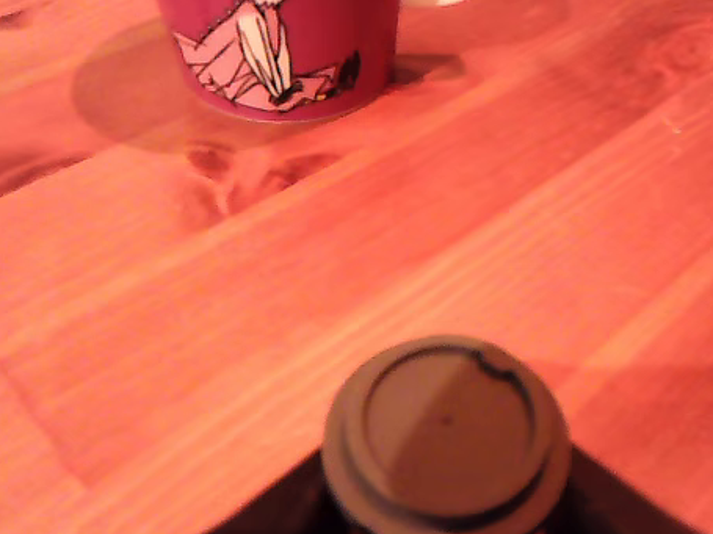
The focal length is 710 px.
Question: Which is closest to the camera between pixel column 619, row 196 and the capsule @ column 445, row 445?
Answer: The capsule @ column 445, row 445.

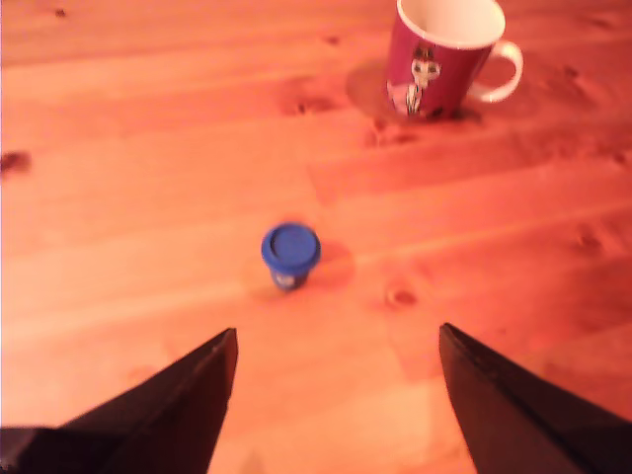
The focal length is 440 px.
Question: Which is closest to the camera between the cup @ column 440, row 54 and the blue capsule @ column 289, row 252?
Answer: The blue capsule.

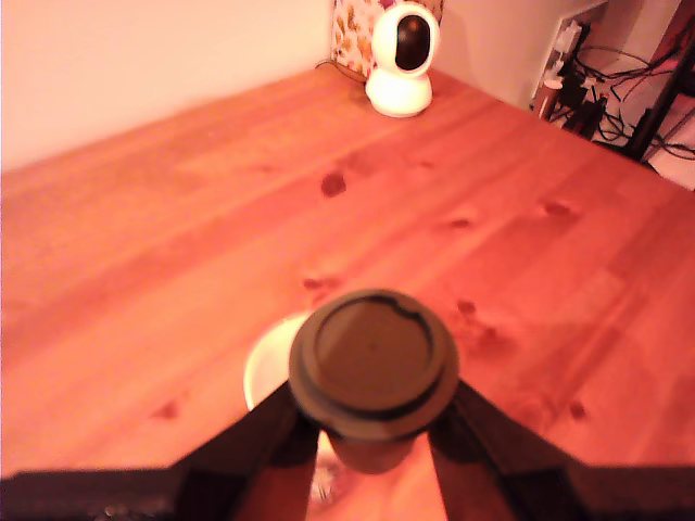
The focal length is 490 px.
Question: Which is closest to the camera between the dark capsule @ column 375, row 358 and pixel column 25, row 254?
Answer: The dark capsule @ column 375, row 358.

